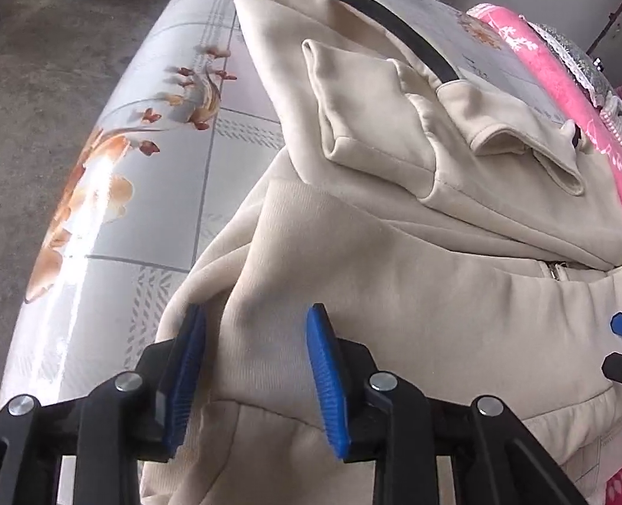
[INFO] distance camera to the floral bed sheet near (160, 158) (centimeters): 15
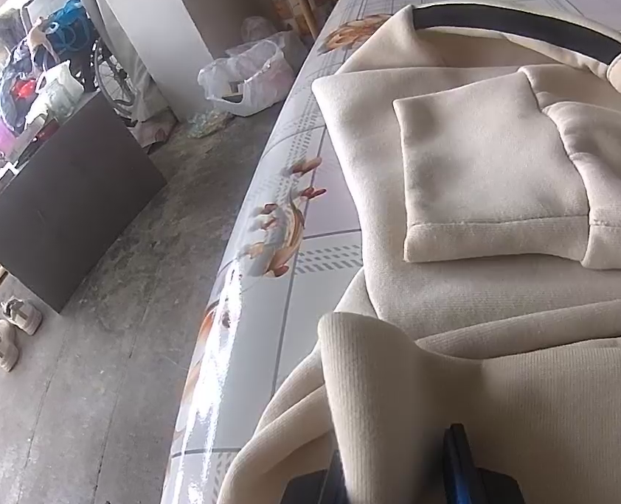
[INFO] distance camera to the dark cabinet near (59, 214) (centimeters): 118
